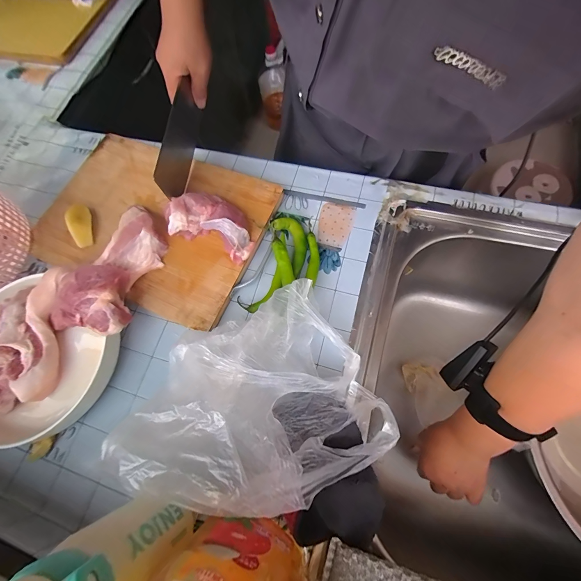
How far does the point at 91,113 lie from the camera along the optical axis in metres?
0.612

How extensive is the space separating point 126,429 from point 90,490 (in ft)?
0.428

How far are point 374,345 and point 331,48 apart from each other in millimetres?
294

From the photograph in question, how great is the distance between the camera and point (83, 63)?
22.31 inches

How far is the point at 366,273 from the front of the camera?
15.06 inches

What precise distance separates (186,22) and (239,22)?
109.9cm

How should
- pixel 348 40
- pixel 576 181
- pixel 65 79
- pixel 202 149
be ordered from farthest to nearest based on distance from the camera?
pixel 576 181
pixel 65 79
pixel 202 149
pixel 348 40

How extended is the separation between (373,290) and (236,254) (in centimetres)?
18.1

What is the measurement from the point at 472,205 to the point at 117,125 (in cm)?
78.1

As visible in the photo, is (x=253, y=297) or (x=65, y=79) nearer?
(x=253, y=297)

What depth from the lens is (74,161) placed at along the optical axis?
496 mm

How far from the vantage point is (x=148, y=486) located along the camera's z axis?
244 millimetres

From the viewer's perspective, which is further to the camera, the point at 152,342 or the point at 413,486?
the point at 413,486

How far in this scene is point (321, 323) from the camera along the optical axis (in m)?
0.332

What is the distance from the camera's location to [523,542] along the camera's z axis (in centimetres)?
41.7

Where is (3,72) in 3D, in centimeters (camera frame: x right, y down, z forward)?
(-57.3, -43.7, 57.4)

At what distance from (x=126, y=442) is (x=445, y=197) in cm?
47.9

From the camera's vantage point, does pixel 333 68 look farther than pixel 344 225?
No

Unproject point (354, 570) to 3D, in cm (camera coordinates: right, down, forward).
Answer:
(5.7, 24.9, 25.6)

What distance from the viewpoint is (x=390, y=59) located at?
0.645 feet

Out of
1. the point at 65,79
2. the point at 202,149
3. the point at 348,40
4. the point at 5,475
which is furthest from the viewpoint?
the point at 65,79

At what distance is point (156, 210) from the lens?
0.422 meters

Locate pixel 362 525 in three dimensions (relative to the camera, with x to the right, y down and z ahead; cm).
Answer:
(7.0, 23.0, 28.1)
